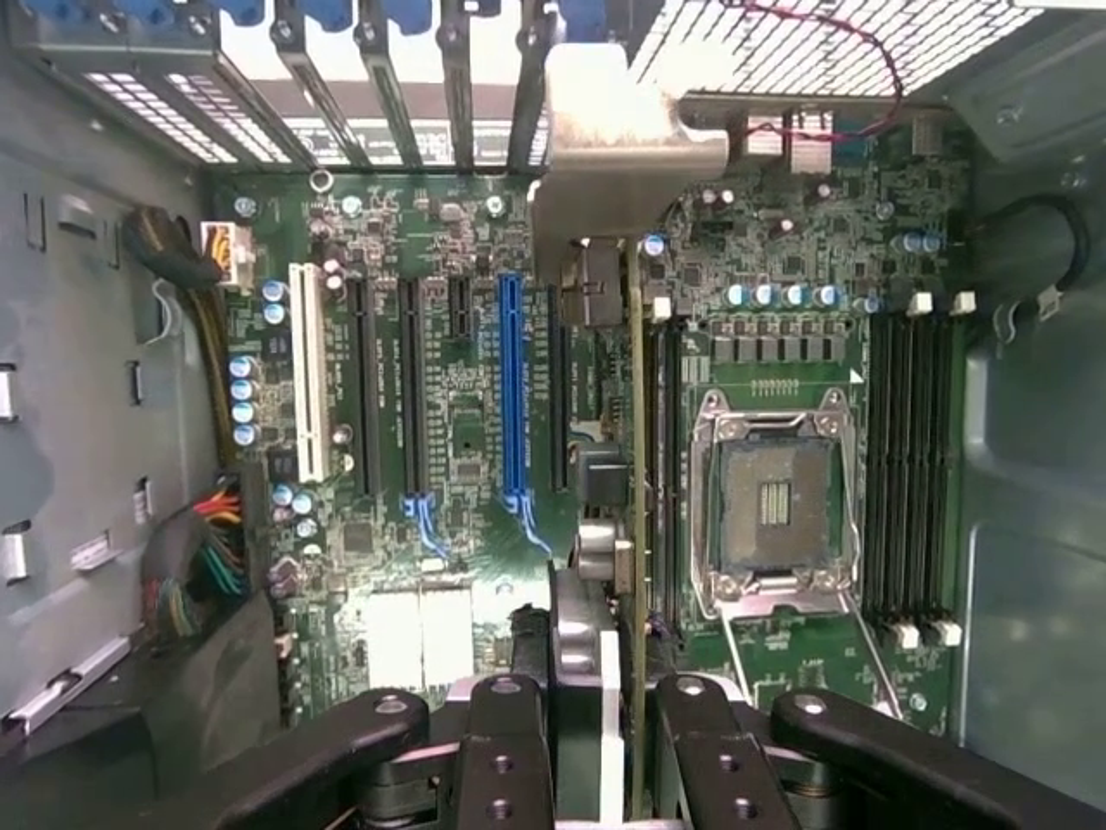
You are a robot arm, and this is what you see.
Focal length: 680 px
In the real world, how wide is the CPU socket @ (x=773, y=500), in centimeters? Close to 7.6 centimeters.
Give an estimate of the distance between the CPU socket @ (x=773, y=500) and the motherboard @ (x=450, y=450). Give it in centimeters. The distance is about 14.4 centimeters.
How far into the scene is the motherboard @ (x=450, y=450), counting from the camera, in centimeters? The camera is 28.7 centimeters from the motherboard @ (x=450, y=450).
